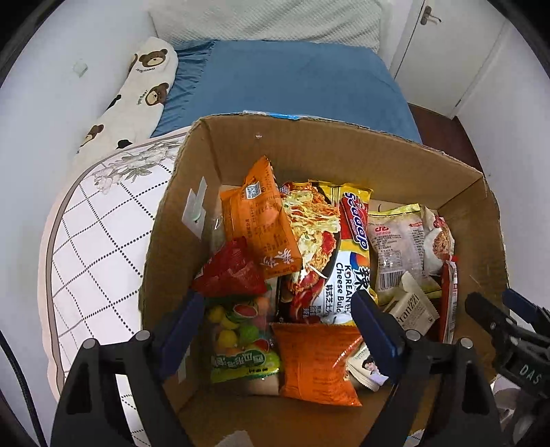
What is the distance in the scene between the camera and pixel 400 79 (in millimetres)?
1146

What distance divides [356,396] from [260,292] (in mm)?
140

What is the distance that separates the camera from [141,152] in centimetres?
30.0

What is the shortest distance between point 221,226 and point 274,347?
13.7cm

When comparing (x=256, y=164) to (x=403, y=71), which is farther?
(x=403, y=71)

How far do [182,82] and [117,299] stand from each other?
3.759 ft

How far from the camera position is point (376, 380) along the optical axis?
6.39 inches

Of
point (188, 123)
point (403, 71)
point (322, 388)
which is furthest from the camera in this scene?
point (403, 71)

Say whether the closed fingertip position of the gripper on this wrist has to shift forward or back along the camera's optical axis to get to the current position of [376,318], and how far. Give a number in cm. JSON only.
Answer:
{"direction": "back", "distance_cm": 5.0}

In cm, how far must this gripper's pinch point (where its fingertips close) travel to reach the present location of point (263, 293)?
6.2

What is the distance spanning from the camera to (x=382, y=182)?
0.221m

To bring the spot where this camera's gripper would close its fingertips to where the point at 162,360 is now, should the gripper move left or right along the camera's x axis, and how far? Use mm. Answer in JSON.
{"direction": "left", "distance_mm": 43}

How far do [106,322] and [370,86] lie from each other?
49.58 inches

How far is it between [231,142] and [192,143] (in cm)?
4.0

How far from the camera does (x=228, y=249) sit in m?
0.179

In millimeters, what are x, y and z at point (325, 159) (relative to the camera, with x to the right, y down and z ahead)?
(47, -72, 197)

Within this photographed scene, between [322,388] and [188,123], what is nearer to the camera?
[322,388]

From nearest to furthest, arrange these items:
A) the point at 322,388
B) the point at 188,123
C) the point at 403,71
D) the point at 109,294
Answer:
the point at 322,388 → the point at 109,294 → the point at 188,123 → the point at 403,71

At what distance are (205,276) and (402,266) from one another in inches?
7.73

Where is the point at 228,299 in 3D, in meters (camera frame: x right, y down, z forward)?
(-0.044, 0.061, 0.182)

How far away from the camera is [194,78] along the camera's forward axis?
84.9 centimetres

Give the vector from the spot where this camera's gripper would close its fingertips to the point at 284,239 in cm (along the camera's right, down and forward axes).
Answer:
(0.6, -2.9, 4.7)

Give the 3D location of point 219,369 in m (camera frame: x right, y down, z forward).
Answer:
(-0.053, 0.126, 0.162)

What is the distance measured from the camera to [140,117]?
734mm

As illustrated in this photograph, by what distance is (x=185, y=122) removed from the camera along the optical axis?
2.522 feet

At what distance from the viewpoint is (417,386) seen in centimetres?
4.2

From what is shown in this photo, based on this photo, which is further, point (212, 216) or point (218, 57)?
point (218, 57)
